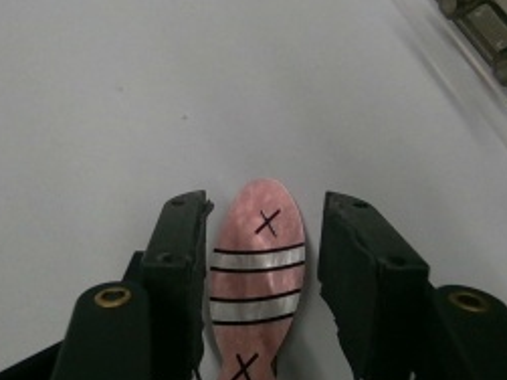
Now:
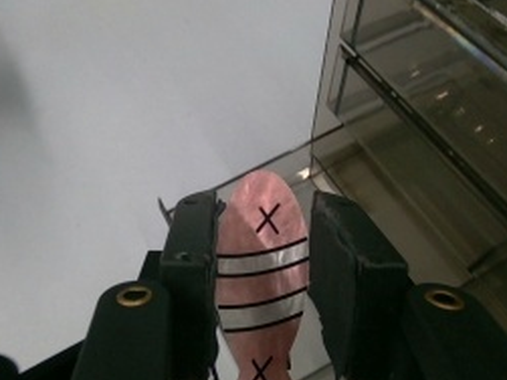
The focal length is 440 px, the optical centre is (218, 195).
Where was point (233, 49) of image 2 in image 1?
out of view
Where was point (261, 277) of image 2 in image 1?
moved
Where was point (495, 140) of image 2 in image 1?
moved
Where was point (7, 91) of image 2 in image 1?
out of view
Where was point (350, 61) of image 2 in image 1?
moved
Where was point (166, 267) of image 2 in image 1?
on the gripper
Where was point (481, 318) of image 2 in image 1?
on the gripper
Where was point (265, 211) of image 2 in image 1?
moved
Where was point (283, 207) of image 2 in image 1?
moved
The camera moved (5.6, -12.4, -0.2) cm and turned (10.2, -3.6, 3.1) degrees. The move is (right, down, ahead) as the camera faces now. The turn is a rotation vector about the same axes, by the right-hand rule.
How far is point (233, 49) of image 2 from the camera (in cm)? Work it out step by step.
Match in image 1: out of view, so can't triangulate
Estimated depth ≈ 24.5 cm
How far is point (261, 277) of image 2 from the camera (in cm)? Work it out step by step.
Match in image 1: it moved, so can't triangulate
Estimated depth ≈ 8.6 cm
